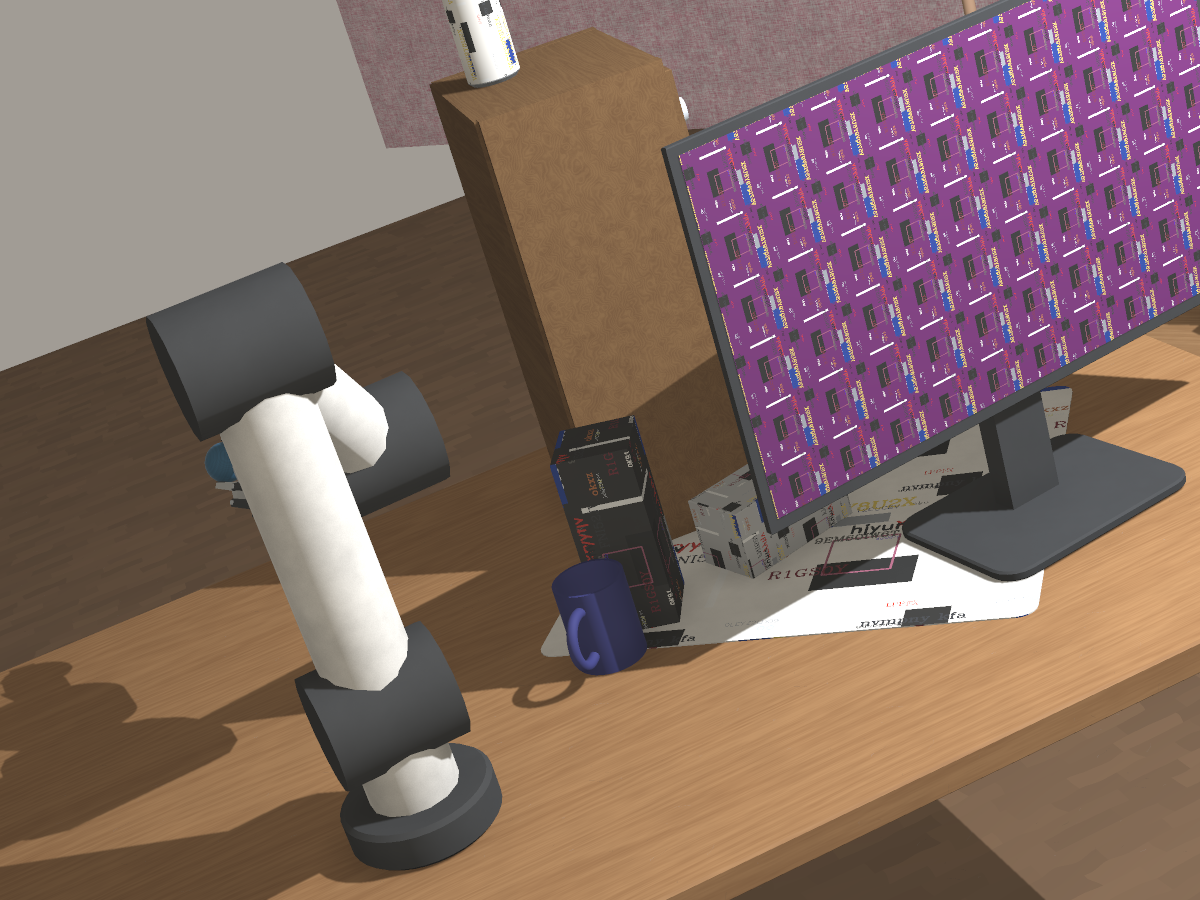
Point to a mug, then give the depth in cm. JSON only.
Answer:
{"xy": [599, 617], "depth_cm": 162.2}

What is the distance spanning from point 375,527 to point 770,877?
84.0cm

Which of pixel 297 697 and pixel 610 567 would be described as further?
pixel 297 697

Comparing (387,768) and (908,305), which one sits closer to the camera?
(387,768)

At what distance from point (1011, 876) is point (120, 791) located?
123.4 cm

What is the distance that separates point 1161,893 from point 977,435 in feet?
2.588

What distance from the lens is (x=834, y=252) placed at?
4.962 ft

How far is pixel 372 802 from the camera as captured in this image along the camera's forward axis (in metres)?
1.480

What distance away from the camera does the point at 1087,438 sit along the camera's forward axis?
177.1cm

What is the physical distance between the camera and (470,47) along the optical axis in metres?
1.771

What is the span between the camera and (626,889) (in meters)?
1.362

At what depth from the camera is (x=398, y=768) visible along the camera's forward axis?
1.451 metres

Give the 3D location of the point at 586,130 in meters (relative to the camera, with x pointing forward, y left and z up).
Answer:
(1.686, 0.012, 0.291)

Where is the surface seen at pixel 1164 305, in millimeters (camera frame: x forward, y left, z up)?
(1702, -519, 133)

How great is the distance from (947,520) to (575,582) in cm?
34.8

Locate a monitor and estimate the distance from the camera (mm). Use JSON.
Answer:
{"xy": [954, 264], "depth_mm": 1574}

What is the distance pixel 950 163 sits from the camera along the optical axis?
1.547 m

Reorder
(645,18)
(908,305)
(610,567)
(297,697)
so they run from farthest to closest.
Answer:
(645,18) → (297,697) → (610,567) → (908,305)

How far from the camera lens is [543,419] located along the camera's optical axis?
1.975m
